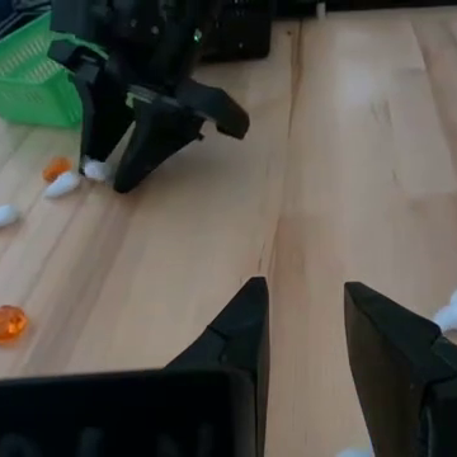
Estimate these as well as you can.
Trimming the picture from its right side, which would disappear sooner: the white ghost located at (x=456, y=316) or the orange trinket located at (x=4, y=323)?
Answer:
The white ghost.
If a line-scan sensor read this frame column by column starting from the right edge, which would it capture first, the orange trinket or the white ghost?
Answer:
The white ghost.
